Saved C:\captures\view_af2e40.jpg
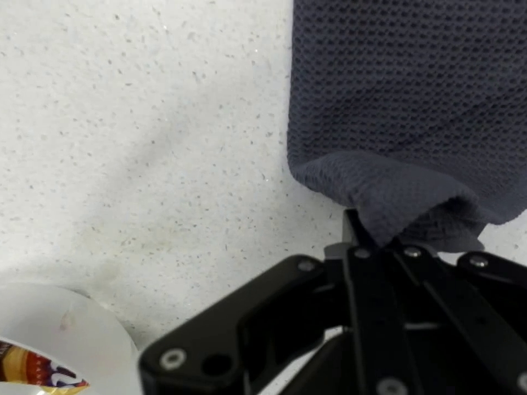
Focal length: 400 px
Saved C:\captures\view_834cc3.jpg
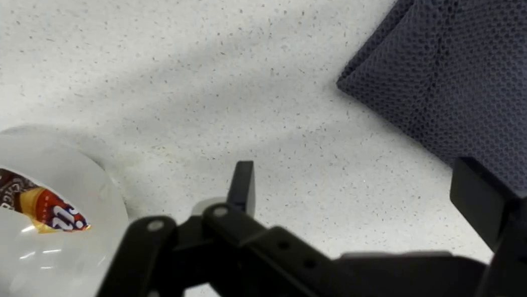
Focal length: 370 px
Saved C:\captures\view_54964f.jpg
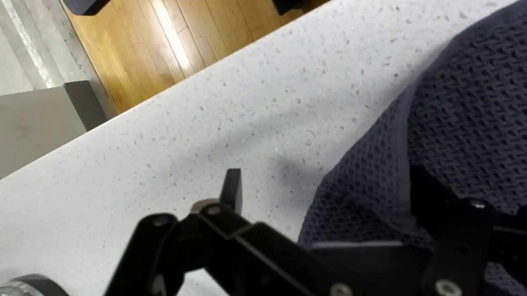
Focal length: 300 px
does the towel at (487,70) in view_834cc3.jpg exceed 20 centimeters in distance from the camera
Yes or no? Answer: yes
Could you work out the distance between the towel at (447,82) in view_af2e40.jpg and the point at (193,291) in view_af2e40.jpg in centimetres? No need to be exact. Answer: Estimated: 24 centimeters.
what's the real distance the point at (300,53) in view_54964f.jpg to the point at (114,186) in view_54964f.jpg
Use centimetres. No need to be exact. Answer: Approximately 21 centimeters.
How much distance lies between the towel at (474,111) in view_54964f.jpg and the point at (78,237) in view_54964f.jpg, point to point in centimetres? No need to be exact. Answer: Close to 38 centimeters.
